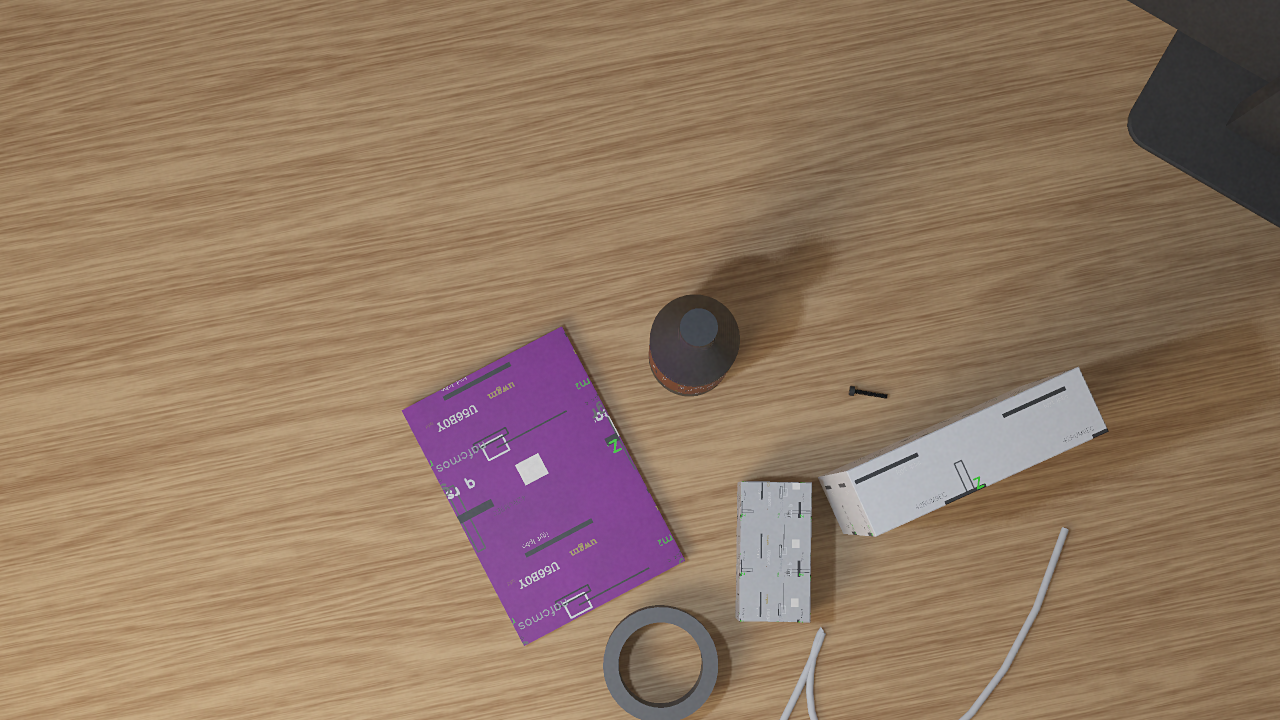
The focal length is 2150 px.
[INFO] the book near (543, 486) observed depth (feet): 6.5
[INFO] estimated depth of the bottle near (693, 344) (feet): 5.5
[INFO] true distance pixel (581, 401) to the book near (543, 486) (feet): 0.3
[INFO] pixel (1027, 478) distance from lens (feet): 6.5
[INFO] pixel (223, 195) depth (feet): 6.6
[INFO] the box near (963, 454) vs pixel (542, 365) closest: box near (963, 454)
